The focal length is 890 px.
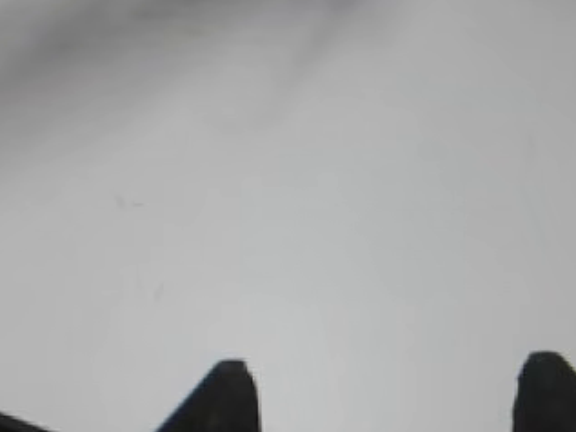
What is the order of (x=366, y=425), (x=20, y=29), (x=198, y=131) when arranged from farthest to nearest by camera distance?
(x=20, y=29), (x=198, y=131), (x=366, y=425)

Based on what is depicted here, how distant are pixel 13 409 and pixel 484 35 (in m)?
0.285

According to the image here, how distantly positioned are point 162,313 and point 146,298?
10 mm

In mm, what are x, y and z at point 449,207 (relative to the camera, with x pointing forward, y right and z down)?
(395, 72, -4)

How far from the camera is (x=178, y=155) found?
427mm

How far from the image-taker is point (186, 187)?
0.415 metres

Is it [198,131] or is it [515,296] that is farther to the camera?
[198,131]

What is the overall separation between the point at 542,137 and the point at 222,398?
0.341 meters

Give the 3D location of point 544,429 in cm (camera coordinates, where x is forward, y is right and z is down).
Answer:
(9.9, 2.9, 2.4)

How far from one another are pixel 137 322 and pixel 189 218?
0.054m

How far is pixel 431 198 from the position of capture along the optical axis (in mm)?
399

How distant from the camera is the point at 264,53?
463 mm

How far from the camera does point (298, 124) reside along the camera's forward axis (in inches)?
17.02

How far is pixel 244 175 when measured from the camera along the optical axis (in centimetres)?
41.7

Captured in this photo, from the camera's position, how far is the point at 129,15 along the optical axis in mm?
487

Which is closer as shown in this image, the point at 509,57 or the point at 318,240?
the point at 318,240

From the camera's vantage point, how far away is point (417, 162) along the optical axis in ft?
1.353
